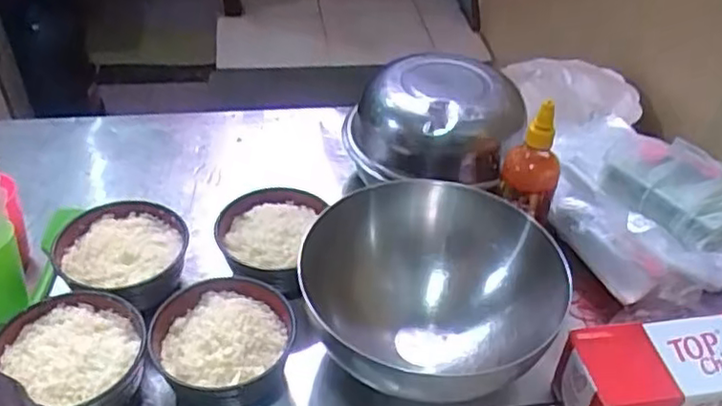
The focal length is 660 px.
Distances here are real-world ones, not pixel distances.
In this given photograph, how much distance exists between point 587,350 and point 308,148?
1.794 feet

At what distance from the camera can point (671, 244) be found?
2.479 feet

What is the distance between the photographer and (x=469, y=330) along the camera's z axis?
716 millimetres

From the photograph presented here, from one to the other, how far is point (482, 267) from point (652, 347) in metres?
0.198

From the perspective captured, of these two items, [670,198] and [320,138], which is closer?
[670,198]

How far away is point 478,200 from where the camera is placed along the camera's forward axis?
0.759 metres

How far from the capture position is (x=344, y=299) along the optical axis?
2.412 ft

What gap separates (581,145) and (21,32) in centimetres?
155.5

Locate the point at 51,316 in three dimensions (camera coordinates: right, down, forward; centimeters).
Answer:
(-31.4, 11.6, 68.2)

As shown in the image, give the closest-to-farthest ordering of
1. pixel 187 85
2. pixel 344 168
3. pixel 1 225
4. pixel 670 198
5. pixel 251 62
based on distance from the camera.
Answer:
pixel 1 225
pixel 670 198
pixel 344 168
pixel 251 62
pixel 187 85

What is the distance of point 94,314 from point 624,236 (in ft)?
1.953

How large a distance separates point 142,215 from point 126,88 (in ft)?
5.239

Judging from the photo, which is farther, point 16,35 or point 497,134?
point 16,35

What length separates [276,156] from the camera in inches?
40.66

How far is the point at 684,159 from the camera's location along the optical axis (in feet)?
2.771

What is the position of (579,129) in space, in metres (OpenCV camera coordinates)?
(0.331, -0.111, 0.982)

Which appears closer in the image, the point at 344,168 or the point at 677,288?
the point at 677,288

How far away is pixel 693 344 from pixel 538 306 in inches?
6.59

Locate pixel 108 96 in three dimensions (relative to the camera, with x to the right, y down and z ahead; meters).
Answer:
(-0.847, -0.357, 2.256)

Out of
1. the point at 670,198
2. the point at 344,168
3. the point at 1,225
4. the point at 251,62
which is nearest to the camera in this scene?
the point at 1,225

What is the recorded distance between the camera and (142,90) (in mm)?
2217

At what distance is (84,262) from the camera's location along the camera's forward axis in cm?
73.9

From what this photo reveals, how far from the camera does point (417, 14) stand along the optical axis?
1.891m
